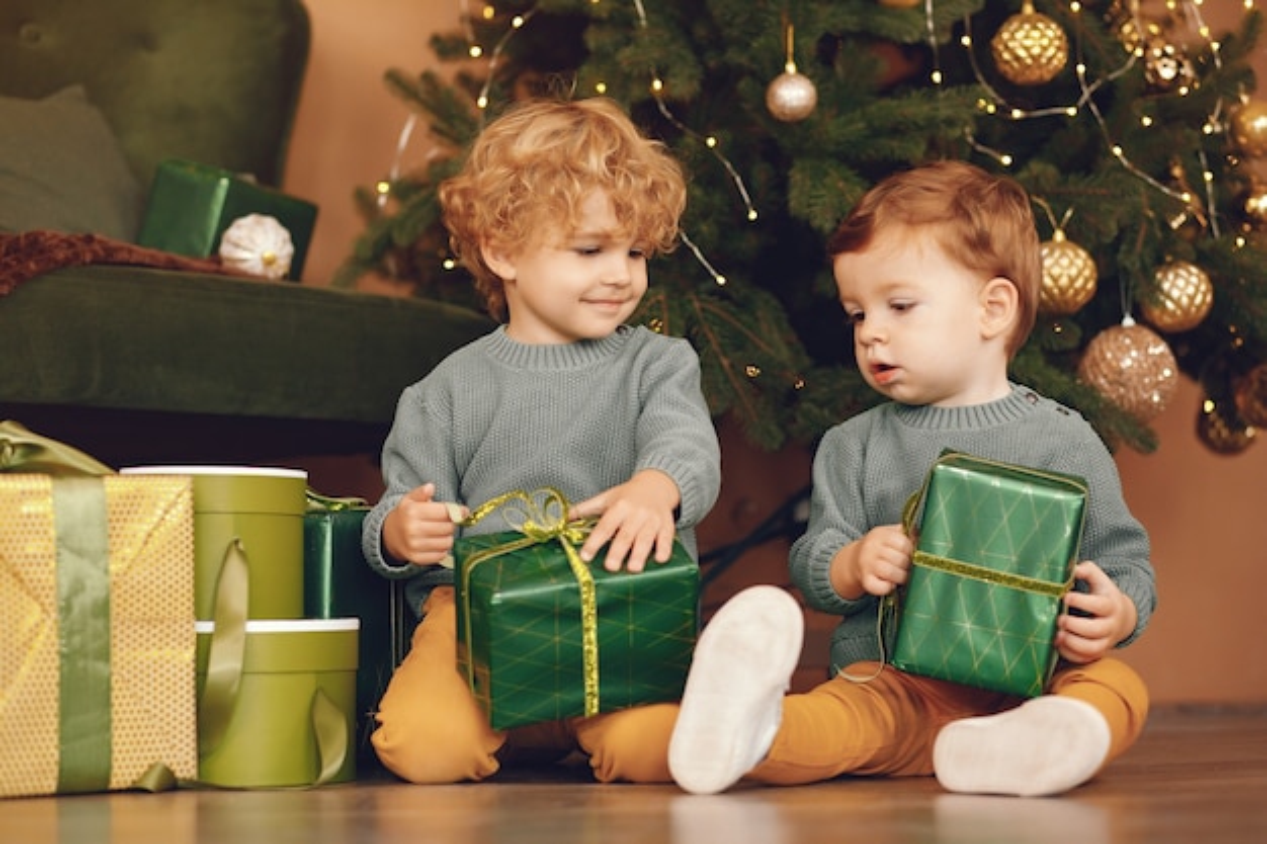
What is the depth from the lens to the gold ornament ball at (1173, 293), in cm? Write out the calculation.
Edge pixels: (1177, 261), (1177, 333)
True size across the line of sight ≈ 10.1 cm
Size in the image = 333 - 261 = 72 px
Focal length ≈ 1660 px
Distance = focal length * true size / size in the image = 1660 * 10.1 / 72 = 232.9 cm
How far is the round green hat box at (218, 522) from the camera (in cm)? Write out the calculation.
Edge pixels: (121, 471), (305, 473)
True size across the line of sight ≈ 17.4 cm
Size in the image = sqrt((305 - 121)^2 + (473 - 471)^2) = 184 px
Distance = focal length * true size / size in the image = 1660 * 17.4 / 184 = 157.0 cm
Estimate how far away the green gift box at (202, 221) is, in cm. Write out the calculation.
Edge pixels: (147, 198), (310, 240)
True size across the line of sight ≈ 25.5 cm
Size in the image = sqrt((310 - 147)^2 + (240 - 198)^2) = 168 px
Distance = focal length * true size / size in the image = 1660 * 25.5 / 168 = 252.0 cm
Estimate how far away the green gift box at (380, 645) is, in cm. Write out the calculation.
Edge pixels: (309, 491), (364, 765)
True size across the line of sight ≈ 29.8 cm
Size in the image = sqrt((364 - 309)^2 + (765 - 491)^2) = 279 px
Distance = focal length * true size / size in the image = 1660 * 29.8 / 279 = 177.3 cm
